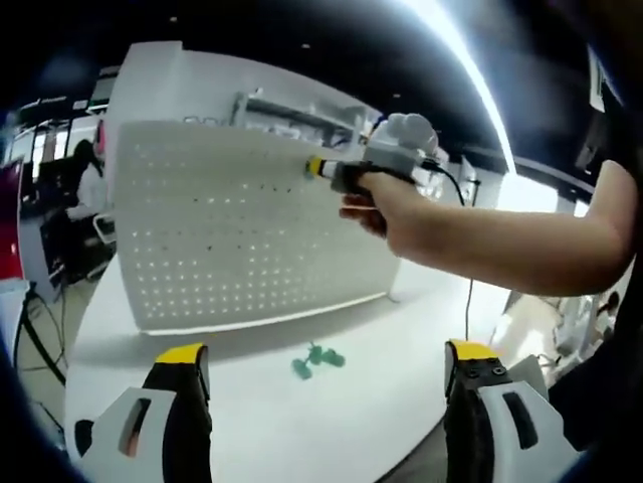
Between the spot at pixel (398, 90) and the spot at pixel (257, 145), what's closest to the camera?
spot at pixel (257, 145)

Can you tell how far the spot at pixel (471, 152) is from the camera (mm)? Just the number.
3878

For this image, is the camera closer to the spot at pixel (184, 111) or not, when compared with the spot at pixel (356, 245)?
no

